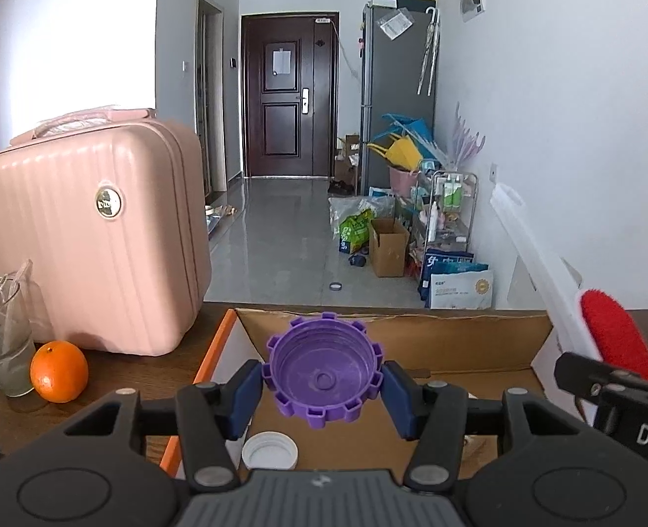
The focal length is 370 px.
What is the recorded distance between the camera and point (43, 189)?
259 mm

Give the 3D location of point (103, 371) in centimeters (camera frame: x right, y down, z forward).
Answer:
(-23.5, 11.2, 33.0)

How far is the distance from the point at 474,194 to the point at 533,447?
1.942 m

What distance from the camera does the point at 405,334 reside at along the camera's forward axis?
1.087ft

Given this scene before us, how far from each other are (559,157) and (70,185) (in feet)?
4.344

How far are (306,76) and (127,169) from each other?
440.4 centimetres

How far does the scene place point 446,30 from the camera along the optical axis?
2140mm

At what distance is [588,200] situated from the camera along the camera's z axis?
2.933 ft

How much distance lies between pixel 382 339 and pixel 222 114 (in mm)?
3810

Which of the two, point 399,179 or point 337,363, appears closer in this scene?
point 337,363

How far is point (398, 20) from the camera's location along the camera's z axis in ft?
7.539

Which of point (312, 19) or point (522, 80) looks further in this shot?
point (312, 19)

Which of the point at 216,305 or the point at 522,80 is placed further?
the point at 522,80

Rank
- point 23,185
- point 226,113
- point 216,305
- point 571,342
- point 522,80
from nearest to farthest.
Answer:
point 571,342 < point 23,185 < point 216,305 < point 522,80 < point 226,113

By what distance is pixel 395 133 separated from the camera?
247.8cm

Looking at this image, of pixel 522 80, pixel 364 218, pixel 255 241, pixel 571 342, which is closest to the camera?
pixel 571 342

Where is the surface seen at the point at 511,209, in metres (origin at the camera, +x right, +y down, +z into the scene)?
(0.124, -0.036, 0.221)

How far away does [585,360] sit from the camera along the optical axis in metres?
0.129

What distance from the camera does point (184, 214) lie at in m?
0.338

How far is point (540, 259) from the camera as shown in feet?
0.600

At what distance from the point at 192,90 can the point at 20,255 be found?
3.079m

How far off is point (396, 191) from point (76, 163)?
2456 mm

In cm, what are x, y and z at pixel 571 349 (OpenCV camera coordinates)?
(12.2, 4.1, 14.8)
